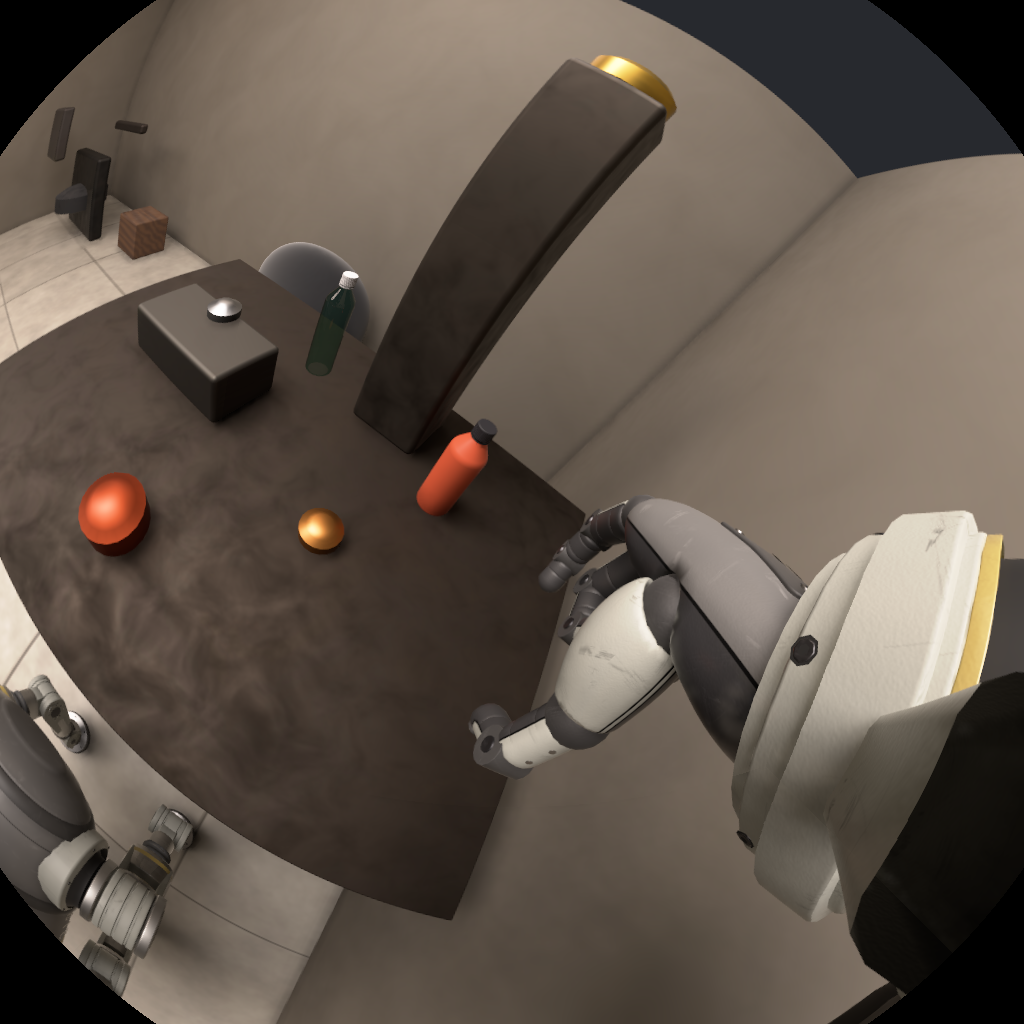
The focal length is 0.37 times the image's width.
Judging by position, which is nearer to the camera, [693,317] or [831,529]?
[831,529]

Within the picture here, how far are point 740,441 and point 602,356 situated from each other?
2.505ft

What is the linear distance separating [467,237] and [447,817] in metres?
0.62

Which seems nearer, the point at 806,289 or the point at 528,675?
the point at 528,675

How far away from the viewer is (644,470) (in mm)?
751

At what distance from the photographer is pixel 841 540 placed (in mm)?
247

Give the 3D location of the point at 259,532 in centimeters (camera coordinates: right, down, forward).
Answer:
(-28.5, 2.3, 35.9)

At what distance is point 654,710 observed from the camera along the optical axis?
0.33 m

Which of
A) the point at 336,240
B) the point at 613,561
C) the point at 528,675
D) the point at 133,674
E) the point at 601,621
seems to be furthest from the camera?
the point at 336,240

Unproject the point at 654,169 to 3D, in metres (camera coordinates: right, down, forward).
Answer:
(0.411, -0.988, 0.708)

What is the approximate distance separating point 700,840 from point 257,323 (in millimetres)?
907

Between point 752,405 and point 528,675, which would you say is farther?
point 752,405

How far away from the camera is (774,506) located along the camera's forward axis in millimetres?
356

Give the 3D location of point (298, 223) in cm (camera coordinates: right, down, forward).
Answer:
(-89.0, -120.2, 105.9)

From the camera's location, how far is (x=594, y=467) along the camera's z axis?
1.08 metres

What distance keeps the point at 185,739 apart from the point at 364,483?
383 millimetres

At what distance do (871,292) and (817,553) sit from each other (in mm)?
477

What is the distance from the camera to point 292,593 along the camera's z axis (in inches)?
13.72

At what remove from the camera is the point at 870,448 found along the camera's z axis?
25.4 centimetres

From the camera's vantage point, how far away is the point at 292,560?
36.8 centimetres

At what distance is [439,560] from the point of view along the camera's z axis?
0.48 meters

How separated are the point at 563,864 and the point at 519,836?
0.09 m

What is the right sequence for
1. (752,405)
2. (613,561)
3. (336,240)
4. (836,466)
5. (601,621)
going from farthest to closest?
1. (336,240)
2. (752,405)
3. (836,466)
4. (613,561)
5. (601,621)
